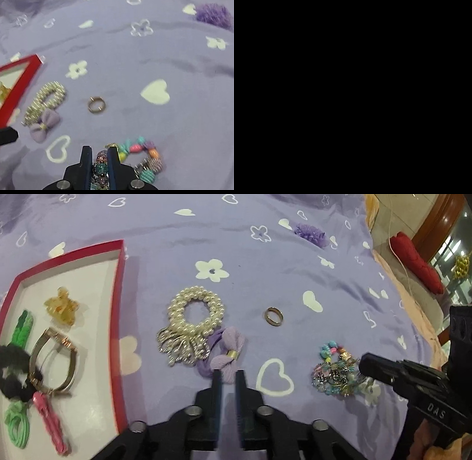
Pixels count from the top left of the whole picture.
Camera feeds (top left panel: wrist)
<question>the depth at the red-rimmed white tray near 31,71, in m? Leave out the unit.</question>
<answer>0.327</answer>
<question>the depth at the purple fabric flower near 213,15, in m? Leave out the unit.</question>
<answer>0.259</answer>
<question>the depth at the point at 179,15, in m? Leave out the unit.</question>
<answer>0.320</answer>
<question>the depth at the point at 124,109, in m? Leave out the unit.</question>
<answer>0.212</answer>
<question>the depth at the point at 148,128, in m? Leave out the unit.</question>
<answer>0.186</answer>
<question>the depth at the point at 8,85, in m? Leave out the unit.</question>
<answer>0.356</answer>
